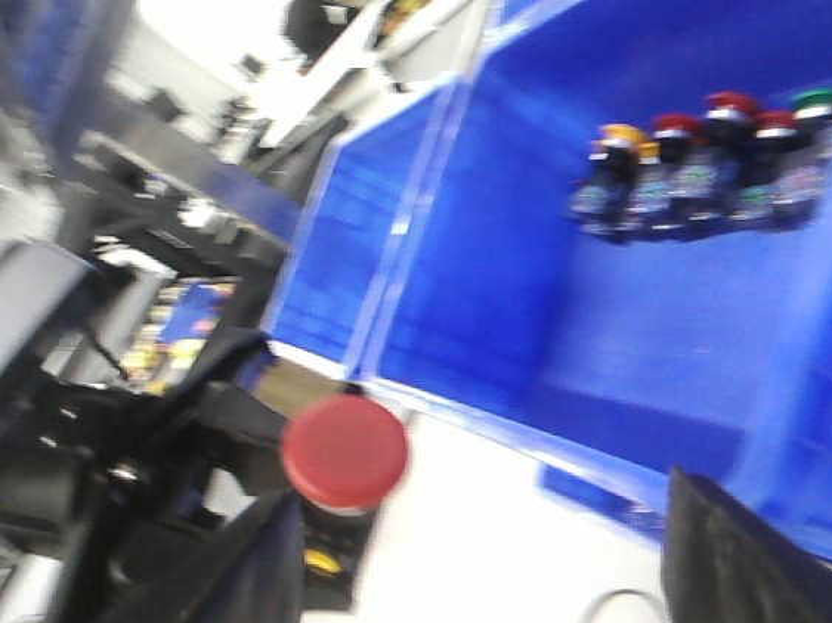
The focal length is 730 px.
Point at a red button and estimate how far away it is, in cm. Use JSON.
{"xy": [346, 443], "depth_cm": 22.0}
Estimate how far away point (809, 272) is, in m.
0.27
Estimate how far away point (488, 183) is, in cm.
65.6
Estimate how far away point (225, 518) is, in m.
0.28
